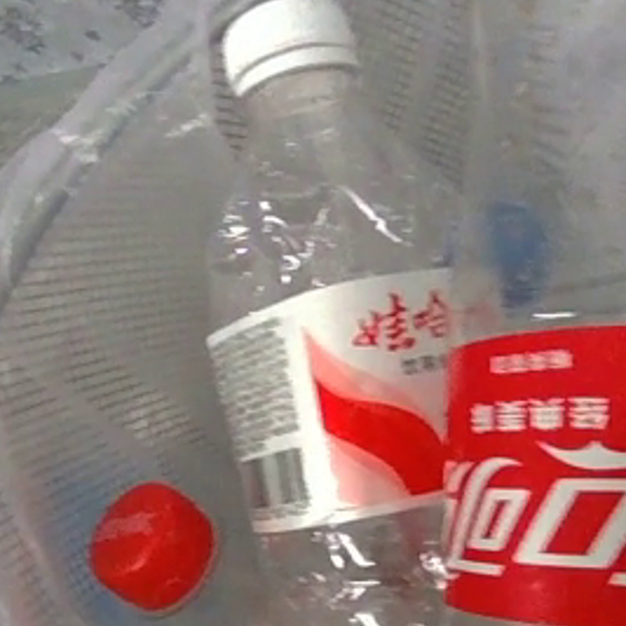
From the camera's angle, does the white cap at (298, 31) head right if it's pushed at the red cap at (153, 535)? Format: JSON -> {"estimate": "no"}
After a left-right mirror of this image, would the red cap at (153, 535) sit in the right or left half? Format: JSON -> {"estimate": "right"}
